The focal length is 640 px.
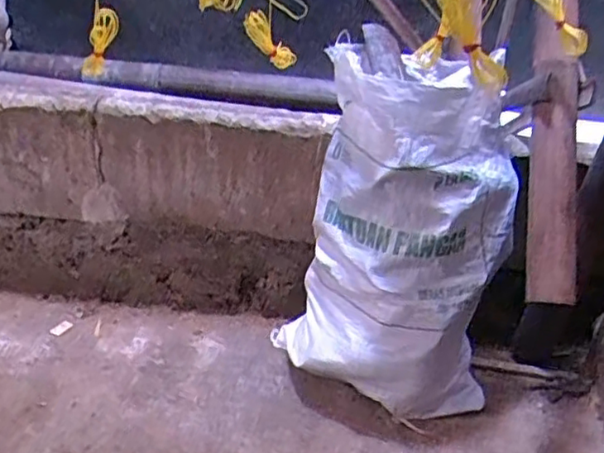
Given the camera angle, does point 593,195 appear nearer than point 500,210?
No

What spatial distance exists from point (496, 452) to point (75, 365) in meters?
0.606

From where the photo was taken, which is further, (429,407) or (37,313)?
(37,313)

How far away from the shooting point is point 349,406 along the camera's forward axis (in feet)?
3.034

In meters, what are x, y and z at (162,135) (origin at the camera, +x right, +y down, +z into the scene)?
(-0.201, -0.132, 0.932)

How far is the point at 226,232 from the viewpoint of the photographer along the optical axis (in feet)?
3.324

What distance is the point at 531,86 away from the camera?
85.1 centimetres

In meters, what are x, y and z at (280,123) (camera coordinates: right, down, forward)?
(-0.030, -0.142, 0.890)

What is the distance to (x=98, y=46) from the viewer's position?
68.7cm

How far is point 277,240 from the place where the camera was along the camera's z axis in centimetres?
102.3

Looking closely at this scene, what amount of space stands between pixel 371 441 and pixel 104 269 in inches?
19.70

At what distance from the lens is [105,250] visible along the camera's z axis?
40.59 inches

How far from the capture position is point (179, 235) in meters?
1.016

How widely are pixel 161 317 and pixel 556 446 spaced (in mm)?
622

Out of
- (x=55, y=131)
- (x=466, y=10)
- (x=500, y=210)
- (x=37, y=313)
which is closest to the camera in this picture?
(x=466, y=10)

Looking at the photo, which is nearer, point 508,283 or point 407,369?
point 407,369

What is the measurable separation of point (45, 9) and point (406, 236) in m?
0.911

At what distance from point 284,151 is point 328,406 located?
371 millimetres

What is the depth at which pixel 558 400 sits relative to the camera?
970 millimetres

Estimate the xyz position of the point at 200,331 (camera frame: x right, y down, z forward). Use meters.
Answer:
(-0.161, 0.167, 1.026)

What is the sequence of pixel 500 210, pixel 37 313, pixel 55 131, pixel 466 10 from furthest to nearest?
pixel 37 313 > pixel 55 131 > pixel 500 210 > pixel 466 10

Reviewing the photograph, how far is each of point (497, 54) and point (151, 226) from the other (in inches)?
22.29

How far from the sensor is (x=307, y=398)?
0.931 meters
